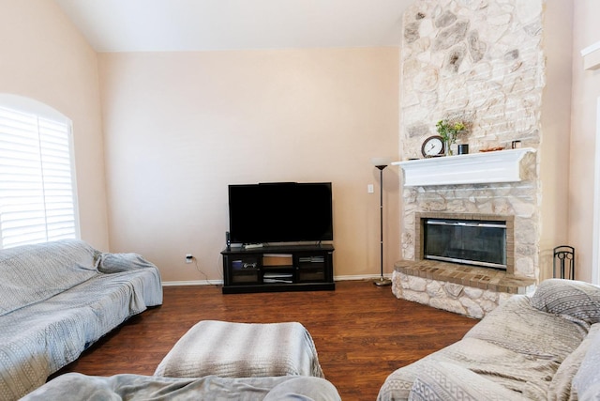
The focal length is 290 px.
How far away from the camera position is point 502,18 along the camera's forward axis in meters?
2.92

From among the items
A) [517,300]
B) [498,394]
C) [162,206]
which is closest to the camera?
[498,394]

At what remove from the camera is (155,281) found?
3227 millimetres

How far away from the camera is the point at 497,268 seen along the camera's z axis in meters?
3.09

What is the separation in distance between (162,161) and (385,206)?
125 inches

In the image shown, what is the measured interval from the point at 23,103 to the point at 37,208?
104cm

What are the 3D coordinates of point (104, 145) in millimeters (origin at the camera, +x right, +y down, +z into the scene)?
(-2686, -760, 3969)

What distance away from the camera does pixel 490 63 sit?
302cm

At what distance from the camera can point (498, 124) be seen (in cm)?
298

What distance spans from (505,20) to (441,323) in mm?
3063

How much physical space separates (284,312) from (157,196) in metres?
2.38

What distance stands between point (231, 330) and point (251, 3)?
3.52 m

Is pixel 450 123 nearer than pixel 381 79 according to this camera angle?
Yes

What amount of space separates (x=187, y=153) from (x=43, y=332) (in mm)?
2594

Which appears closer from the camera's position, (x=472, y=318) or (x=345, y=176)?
(x=472, y=318)

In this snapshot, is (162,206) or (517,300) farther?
(162,206)

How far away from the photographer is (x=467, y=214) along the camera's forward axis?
10.6ft

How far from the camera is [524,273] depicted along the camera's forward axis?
2.86 metres

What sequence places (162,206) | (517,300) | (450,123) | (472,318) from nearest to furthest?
(517,300) → (472,318) → (450,123) → (162,206)

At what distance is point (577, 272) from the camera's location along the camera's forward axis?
9.57ft

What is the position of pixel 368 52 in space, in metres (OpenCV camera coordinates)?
(0.95, -2.04, 3.98)

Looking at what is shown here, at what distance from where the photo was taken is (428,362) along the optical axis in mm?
1019

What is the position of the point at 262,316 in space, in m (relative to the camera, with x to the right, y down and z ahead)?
(-0.38, 1.19, 2.96)
